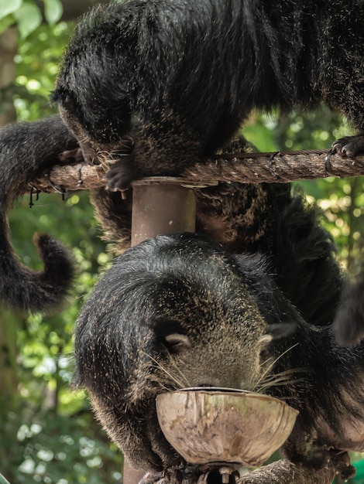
I'd like the real length of the weathered feeding bowl, please. Report lengths in m.
Answer:
0.13
Would you say the rusty metal post located at <153, 221> or the weathered feeding bowl is farther from the camera?
Answer:
rusty metal post
distance camera the dark furry animal located at <257, 234>
Report lengths in m.
Answer:
1.53
Give your best guess for how wide the rusty metal post located at <153, 221> is. Report lengths in m.
Answer:
0.07
